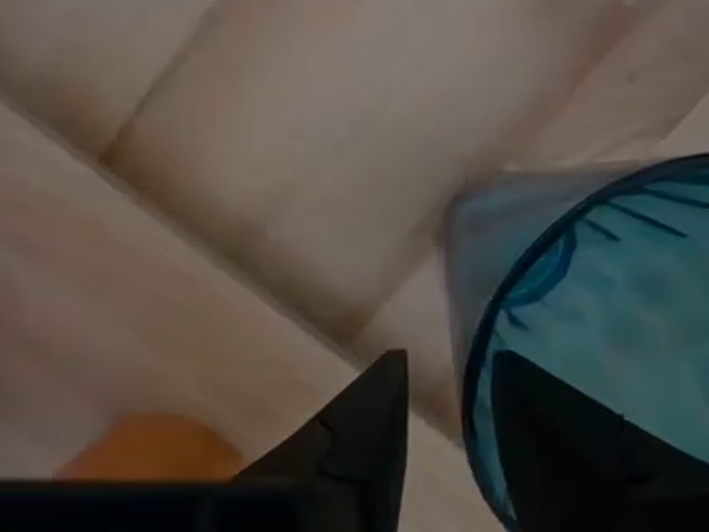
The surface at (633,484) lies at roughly 54 mm from the camera.
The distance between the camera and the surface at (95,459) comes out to 208 mm.
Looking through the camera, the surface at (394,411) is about 81 mm away.
